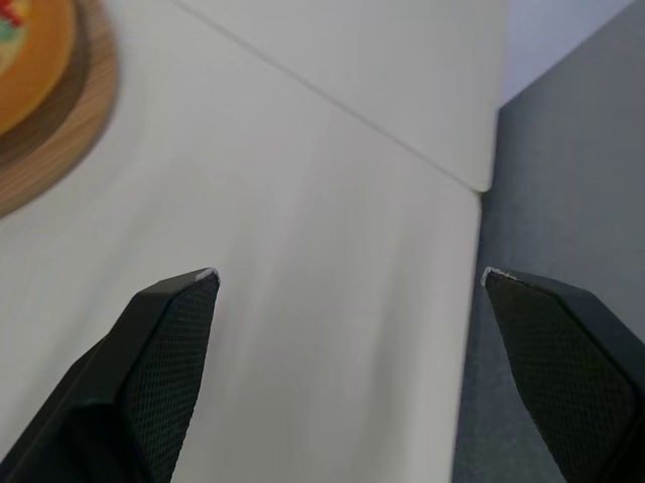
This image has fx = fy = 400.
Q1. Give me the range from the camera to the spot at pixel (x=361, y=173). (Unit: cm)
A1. 26.3 cm or so.

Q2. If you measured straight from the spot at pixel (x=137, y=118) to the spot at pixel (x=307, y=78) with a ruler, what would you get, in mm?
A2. ~121 mm

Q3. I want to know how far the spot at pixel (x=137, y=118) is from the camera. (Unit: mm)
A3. Roughly 205 mm from the viewpoint.

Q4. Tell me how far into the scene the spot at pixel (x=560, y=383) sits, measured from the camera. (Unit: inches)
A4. 2.8 in or so.

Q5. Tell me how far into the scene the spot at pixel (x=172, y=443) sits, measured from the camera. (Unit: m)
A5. Estimated at 0.072 m.

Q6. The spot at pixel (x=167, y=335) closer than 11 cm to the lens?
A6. Yes

